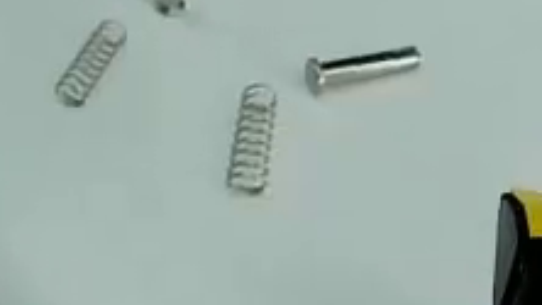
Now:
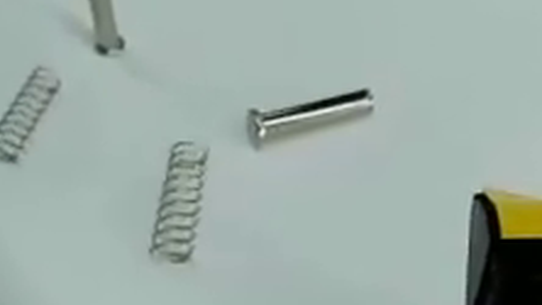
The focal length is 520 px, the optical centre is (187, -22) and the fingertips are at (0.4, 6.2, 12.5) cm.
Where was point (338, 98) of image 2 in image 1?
[388, 53]
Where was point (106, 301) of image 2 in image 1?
[178, 233]
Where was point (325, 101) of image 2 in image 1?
[377, 55]
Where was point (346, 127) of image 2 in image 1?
[396, 79]
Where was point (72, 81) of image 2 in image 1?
[136, 35]
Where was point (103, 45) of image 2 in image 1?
[166, 5]
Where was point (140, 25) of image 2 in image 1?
out of view
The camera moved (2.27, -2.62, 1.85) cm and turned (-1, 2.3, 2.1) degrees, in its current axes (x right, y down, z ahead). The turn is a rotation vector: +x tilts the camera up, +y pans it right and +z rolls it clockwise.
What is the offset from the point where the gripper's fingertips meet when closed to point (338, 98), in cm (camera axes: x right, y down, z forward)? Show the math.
Match in image 1: (388, 53)
Lens distortion: large, but it mostly cancels out here
Without the rotation = (388, 53) rotated by (1, -2.3, -2.1) degrees = (366, 36)
Parallax in y = 36 − 98 = -62 px
Pixels from centre = 36 − (-22) = 58 px
Depth = (focal length × move down − pixels from centre × move ahead) / parallax = (520 × (-2.62) − 58 × 1.85) / (-62) = (-1362.4 − 107.3) / (-62) = -1469.7 / (-62) = 23.7 cm
Right of the camera ≈ 7.2 cm
Down from the camera ≈ 5.8 cm
From the fingertips = (right, down, depth) − fingertips = (7.2, 5.8, 23.7) − (0.4, 6.2, 12.5) = (6.8, -0.4, 11.2) cm
Between the fingers? no
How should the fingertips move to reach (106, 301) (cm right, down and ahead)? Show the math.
Match in image 1: (178, 233)
Lens distortion: too large to triangulate
Estimated depth ≈ 16.5 cm
Right of the camera ≈ -3.0 cm
Down from the camera ≈ 12.1 cm
From the fingertips = (right, down, depth) − fingertips = (-3.0, 12.1, 16.5) − (0.4, 6.2, 12.5) = (-3.4, 5.9, 4.0) cm
Between the fingers? no
